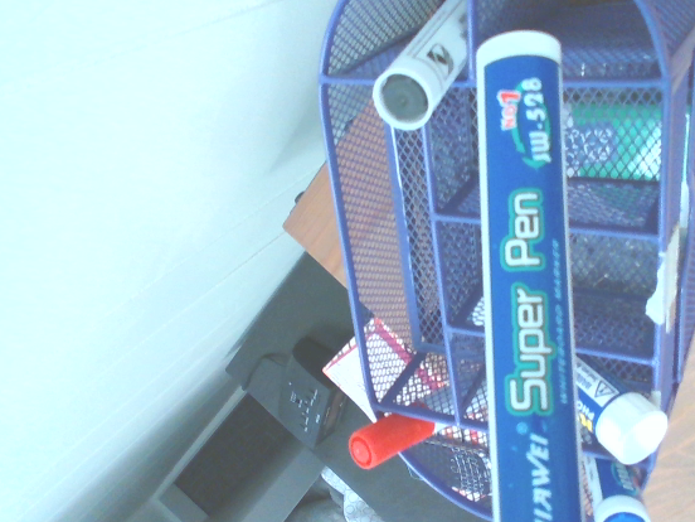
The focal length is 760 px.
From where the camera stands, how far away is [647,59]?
209 millimetres

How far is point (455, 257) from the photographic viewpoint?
10.45 inches

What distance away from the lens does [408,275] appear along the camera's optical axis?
30.9 centimetres

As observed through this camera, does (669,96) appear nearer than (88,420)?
Yes

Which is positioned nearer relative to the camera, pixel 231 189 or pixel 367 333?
pixel 367 333

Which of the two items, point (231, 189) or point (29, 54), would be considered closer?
point (29, 54)

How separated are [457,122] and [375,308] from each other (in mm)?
83

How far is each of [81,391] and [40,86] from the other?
33.4cm

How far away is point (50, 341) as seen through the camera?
363mm

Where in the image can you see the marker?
[525,299]

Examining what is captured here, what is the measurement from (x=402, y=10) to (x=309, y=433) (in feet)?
2.354

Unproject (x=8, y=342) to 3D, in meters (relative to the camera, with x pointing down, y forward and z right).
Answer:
(0.033, 0.318, -0.139)

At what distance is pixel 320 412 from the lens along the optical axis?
875 millimetres

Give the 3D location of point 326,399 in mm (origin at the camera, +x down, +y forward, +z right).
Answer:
(154, 853, -23)

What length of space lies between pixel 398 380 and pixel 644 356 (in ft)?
0.344

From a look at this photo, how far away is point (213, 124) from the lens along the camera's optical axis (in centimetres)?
31.3

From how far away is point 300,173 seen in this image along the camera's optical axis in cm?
51.4

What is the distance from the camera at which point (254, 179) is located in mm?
432
